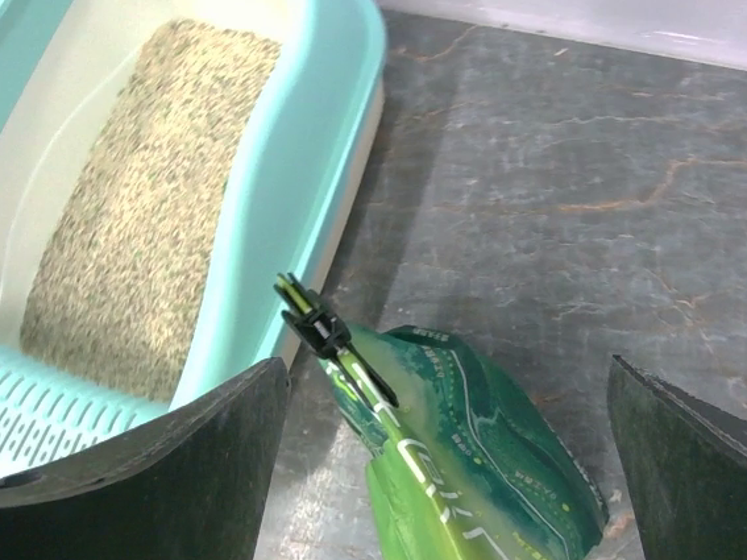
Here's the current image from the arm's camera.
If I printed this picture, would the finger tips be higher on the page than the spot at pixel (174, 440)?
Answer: yes
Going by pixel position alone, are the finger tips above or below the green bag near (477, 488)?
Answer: above
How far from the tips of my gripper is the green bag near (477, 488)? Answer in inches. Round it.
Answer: 7
